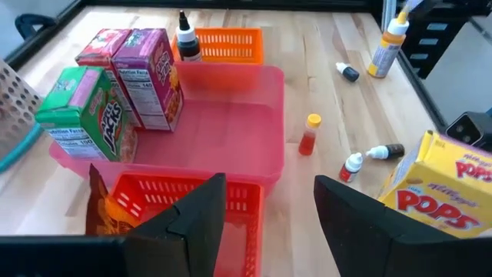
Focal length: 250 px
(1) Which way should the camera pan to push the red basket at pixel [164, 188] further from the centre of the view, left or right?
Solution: right
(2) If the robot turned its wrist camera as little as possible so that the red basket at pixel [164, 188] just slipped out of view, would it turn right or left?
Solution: right
